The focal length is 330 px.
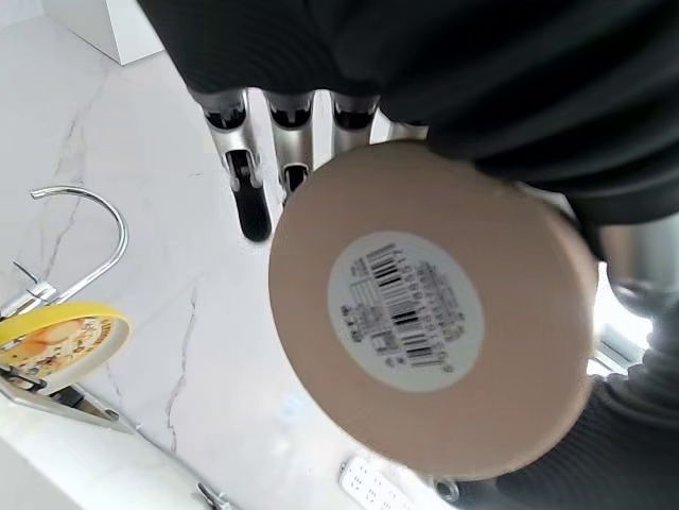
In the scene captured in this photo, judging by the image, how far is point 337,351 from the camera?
0.12m

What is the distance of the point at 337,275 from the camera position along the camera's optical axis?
0.372ft

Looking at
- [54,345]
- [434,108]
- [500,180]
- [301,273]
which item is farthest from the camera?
[54,345]

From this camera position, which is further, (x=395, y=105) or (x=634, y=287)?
(x=634, y=287)

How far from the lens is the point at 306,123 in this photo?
0.13 metres

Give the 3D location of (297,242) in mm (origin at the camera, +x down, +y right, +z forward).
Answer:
(-11, -18, 121)

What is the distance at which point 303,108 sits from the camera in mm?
107

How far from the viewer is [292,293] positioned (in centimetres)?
13.0

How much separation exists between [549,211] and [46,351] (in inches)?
20.32

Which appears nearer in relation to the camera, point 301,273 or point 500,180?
point 500,180

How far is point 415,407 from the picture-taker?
0.11 meters

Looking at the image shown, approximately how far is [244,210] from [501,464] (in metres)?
0.14

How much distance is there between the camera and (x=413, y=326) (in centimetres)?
10.1

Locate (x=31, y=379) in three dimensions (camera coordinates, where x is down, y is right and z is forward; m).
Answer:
(0.128, -0.372, 0.391)

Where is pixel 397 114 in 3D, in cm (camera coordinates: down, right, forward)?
(-3.1, 1.0, 6.5)

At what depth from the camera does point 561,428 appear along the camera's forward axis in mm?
88

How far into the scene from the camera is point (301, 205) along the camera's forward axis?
0.11m

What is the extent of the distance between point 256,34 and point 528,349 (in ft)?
0.32

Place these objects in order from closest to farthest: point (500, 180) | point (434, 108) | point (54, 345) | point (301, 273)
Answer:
1. point (434, 108)
2. point (500, 180)
3. point (301, 273)
4. point (54, 345)

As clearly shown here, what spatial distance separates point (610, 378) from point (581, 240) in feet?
0.23

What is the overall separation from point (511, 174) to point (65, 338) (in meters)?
0.50

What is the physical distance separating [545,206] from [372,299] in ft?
0.18
